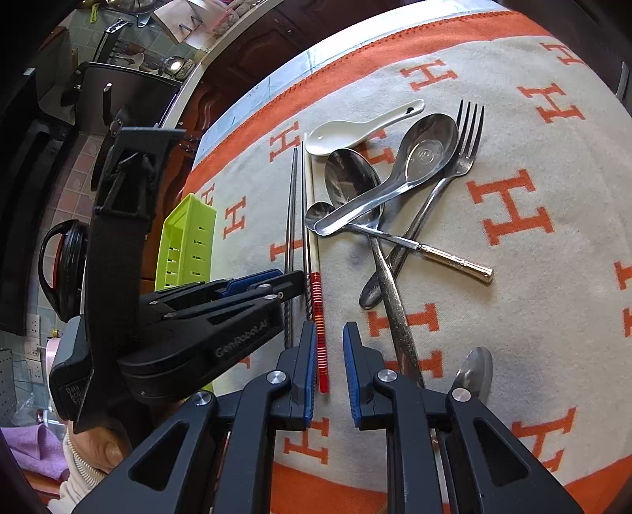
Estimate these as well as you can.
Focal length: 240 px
Relative to the camera, the surface at (x=137, y=202) sits at a depth of 2.6 in.
Weighing the surface at (x=143, y=377) against the surface at (x=448, y=159) for camera distance, the nearer is the surface at (x=143, y=377).
Between the surface at (x=437, y=119) and the surface at (x=379, y=143), the one lying at greater depth is the surface at (x=379, y=143).
In camera coordinates, the surface at (x=516, y=348) has a depth of 3.9 in.
The estimated depth of the surface at (x=420, y=283) from the camera is 5.5 in.
